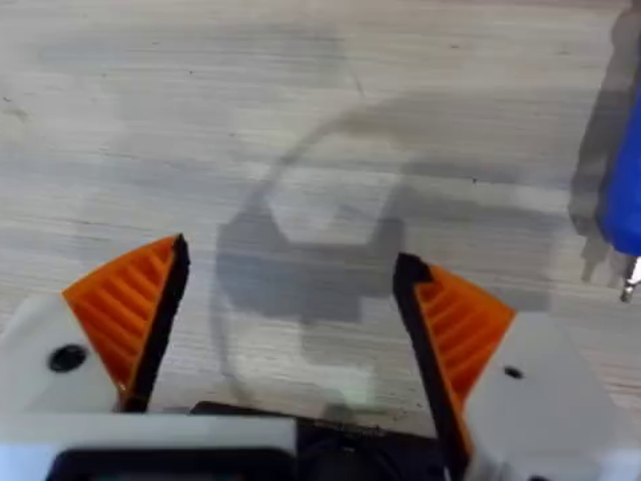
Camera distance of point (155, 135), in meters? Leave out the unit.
0.275
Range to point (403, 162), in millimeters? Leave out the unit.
267
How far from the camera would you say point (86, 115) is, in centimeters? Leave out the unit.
27.6
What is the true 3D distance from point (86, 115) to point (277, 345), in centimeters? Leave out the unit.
17.7
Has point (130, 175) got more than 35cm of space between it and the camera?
no
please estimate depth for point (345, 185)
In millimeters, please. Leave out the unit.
272
